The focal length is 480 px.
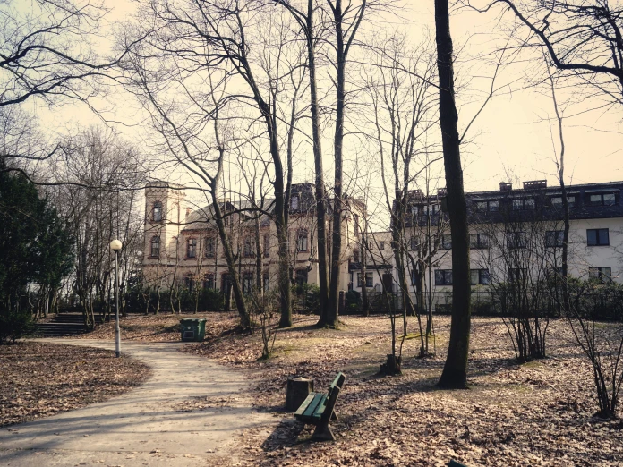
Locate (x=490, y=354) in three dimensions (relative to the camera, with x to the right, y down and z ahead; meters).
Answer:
(4.61, 3.12, 12.26)

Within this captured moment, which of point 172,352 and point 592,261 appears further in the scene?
point 592,261

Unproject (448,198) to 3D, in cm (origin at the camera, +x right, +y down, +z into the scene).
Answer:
(254, -65, 883)

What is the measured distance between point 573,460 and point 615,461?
429mm

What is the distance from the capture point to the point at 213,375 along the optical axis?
39.8 ft

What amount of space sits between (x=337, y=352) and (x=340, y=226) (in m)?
7.55

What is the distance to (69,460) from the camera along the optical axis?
220 inches

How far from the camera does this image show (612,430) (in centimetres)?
603

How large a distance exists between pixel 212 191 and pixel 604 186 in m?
31.3

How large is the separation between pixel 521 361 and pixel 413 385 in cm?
324

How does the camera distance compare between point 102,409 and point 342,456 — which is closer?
point 342,456

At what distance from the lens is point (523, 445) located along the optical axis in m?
5.68

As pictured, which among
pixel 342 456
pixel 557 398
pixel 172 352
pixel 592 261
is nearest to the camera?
pixel 342 456

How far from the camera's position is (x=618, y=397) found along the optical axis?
24.7 feet

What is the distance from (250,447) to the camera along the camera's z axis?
6107mm

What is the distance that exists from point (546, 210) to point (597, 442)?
1067 inches

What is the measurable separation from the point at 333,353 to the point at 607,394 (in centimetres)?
792

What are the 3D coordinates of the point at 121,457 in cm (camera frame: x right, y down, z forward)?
(-222, 262, 565)

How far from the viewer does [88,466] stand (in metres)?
5.37

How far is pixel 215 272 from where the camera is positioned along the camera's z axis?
1817 inches

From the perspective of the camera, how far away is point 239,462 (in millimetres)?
5604

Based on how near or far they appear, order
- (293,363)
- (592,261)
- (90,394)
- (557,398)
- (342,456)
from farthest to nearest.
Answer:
(592,261) > (293,363) > (90,394) > (557,398) > (342,456)

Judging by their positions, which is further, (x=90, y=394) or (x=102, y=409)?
(x=90, y=394)
